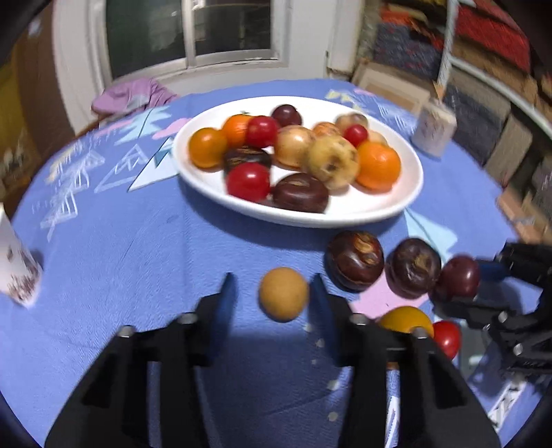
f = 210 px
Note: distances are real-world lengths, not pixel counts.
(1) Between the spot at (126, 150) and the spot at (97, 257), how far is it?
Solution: About 7.3 inches.
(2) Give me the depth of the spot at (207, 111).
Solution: About 9.1 inches.
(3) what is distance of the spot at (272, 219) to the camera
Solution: About 5.0 inches.
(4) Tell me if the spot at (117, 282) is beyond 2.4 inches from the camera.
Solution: Yes.
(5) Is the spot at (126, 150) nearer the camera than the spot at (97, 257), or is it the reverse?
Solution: The spot at (97, 257).
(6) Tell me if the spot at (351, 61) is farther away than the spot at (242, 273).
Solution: Yes.
